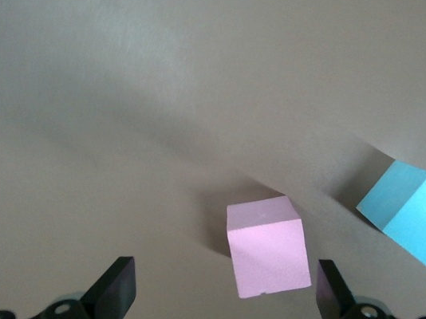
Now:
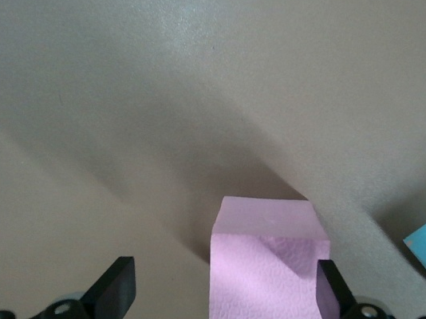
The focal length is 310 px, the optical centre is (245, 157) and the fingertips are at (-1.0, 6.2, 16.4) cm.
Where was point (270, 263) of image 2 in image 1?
[268, 242]
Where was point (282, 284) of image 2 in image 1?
[278, 253]
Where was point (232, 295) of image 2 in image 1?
[249, 268]
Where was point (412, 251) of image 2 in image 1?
[362, 213]
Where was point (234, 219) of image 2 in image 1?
[238, 219]
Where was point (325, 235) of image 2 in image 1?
[301, 217]
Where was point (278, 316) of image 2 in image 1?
[280, 273]
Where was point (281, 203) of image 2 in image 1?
[267, 201]
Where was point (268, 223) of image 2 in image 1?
[261, 217]
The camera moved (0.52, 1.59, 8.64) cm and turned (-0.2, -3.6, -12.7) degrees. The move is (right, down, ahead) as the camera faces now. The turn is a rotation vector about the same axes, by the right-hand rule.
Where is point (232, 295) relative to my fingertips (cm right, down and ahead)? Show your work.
Match in image 1: (249, 268)
Lens distortion: small
With the camera's turn undone = (249, 268) rotated by (0.2, 3.6, 12.7) degrees = (244, 267)
Shift in y = 267 - 295 = -28 px
Pixels from centre = 267 - 157 = 110 px
Depth = (focal length · move down - pixels from centre · move ahead) / shift = (310 · 1.59 - 110 · 8.64) / (-28) = (492.9 - 950.4) / (-28) = -457.5 / (-28) = 16.3 cm
Right of the camera = (x - centre x) · depth / focal length = (232 - 245) · 16.3 / 310 = -0.7 cm
Down from the camera = (y - centre y) · depth / focal length = (295 - 157) · 16.3 / 310 = 7.3 cm
Offset = (right, down, depth) - fingertips = (-0.7, 7.3, 16.3) - (-1.0, 6.2, 16.4) = (0.3, 1.1, -0.1) cm
Between the fingers? maybe
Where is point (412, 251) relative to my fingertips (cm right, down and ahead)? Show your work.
Match in image 1: (362, 213)
Lens distortion: small
With the camera's turn undone = (362, 213) rotated by (0.2, 3.6, 12.7) degrees = (369, 240)
Shift in x = 369 - 412 = -43 px
Pixels from centre = 369 - 245 = 124 px
Depth = (focal length · move right - pixels from centre · move ahead) / shift = (310 · 0.52 - 124 · 8.64) / (-43) = (161.2 - 1071.36) / (-43) = -910.16 / (-43) = 21.2 cm
Right of the camera ≈ 11.6 cm
Down from the camera ≈ 6.5 cm
Offset = (right, down, depth) - fingertips = (11.6, 6.5, 21.2) - (-1.0, 6.2, 16.4) = (12.6, 0.3, 4.8) cm
Between the fingers? no
